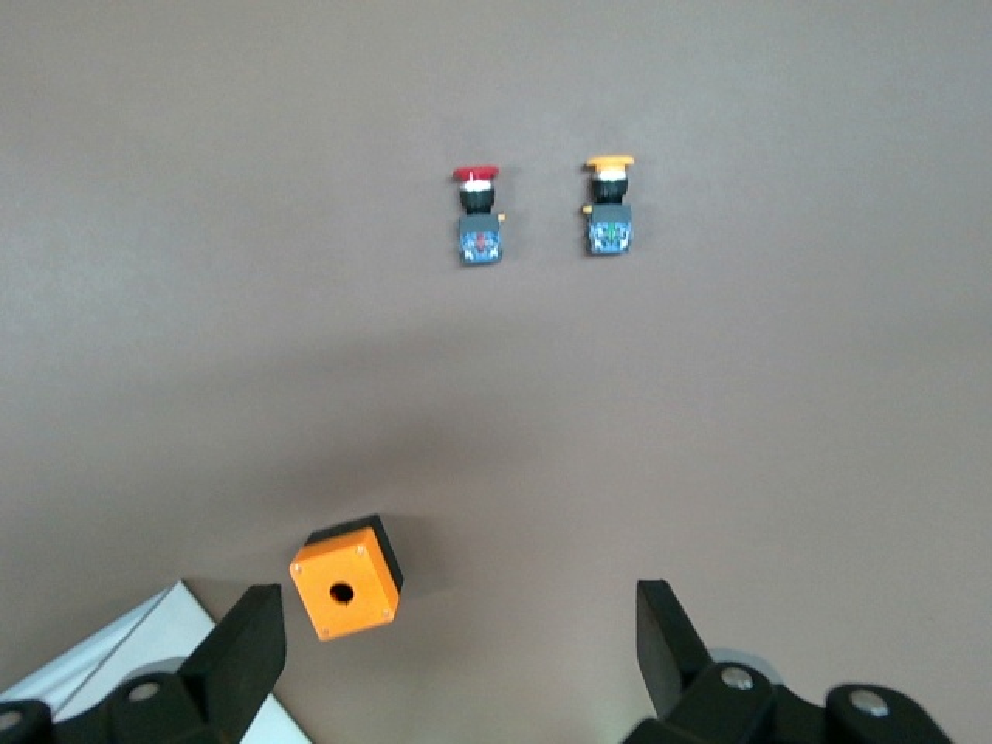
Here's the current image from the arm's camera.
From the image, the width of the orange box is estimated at 0.090 m.
